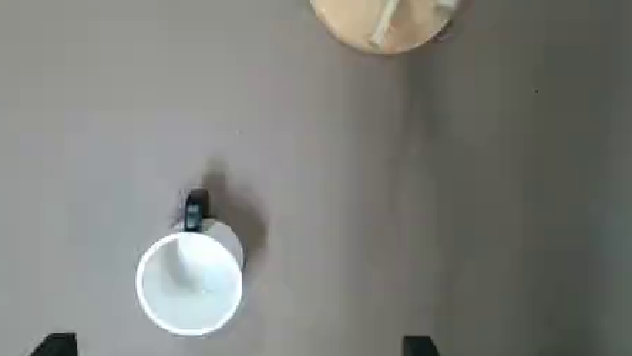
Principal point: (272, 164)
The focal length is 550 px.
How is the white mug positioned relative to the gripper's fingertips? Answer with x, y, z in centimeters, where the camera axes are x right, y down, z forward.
(-7.9, 6.2, 42.8)

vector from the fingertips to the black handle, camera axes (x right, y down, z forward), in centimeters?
(-6.1, -1.7, 37.0)

